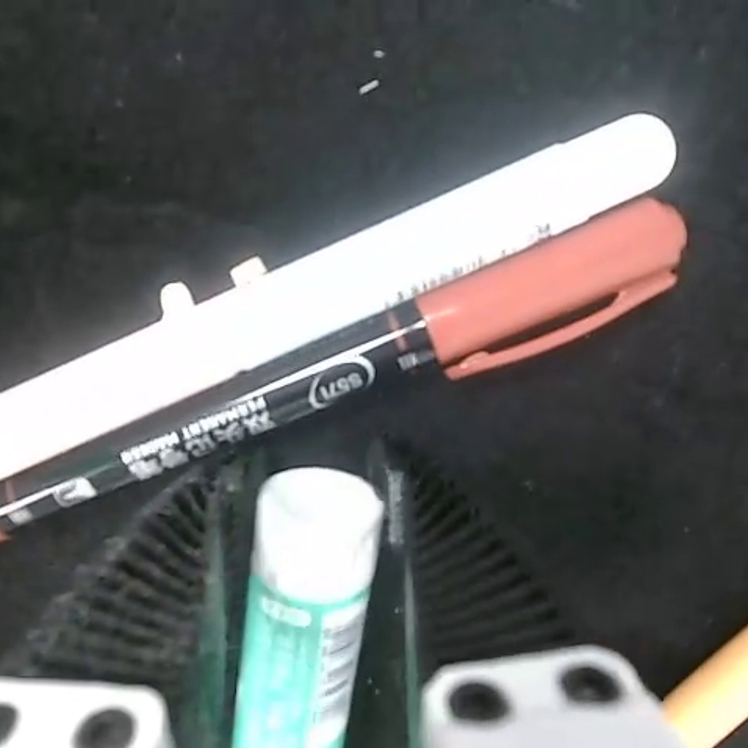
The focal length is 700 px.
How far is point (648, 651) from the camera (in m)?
0.137
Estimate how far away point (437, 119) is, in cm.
10.7
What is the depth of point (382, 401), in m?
0.121
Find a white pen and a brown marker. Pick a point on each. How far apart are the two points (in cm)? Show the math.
White pen: at (567, 183), depth ≈ 10.7 cm
Brown marker: at (611, 265), depth ≈ 10.8 cm
Difference across the image ≈ 1.4 cm
Depth difference = 10.8 − 10.7 = 0.1 cm
Straight-line distance = √(difference across the image² + depth difference²) = √(1.4² + 0.1²) = 1.4 cm
